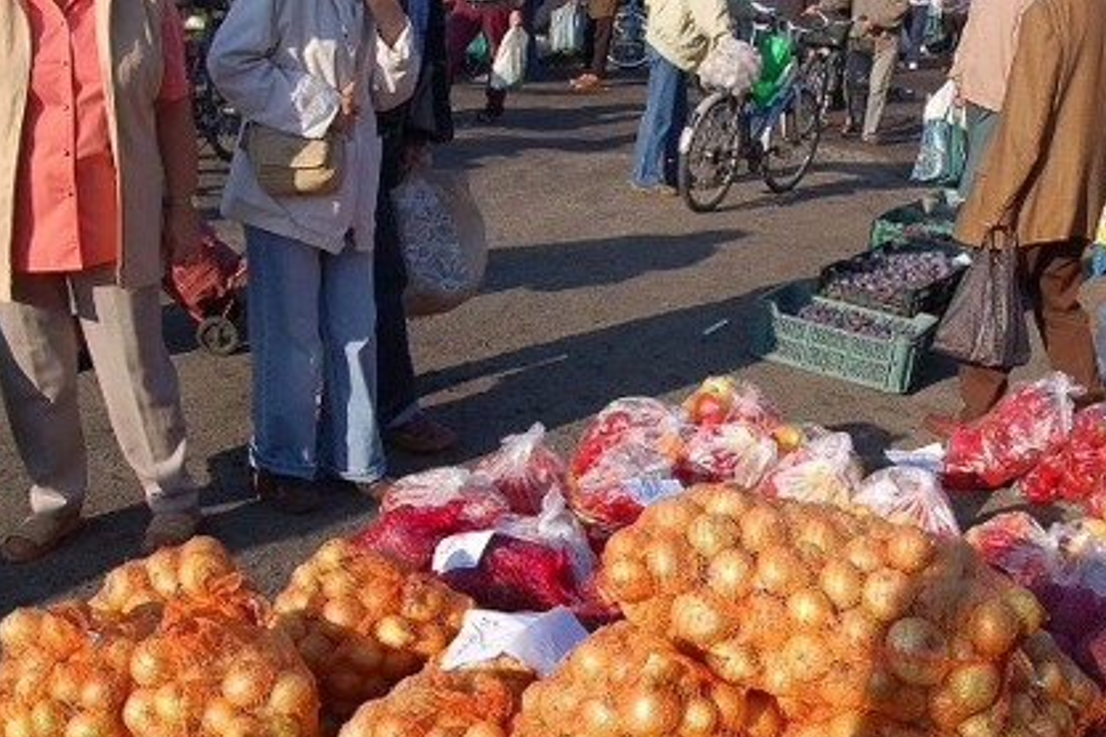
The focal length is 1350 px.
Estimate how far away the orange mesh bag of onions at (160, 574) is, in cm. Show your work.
Edges: (89, 599), (243, 572)
True size ≈ 35.0 cm
Apparent size = √((243 − 89)² + (599 − 572)²) = 156 px
Distance from the camera = focal length × true size ÷ apparent size = 1350 × 35.0 ÷ 156 = 302.9 cm
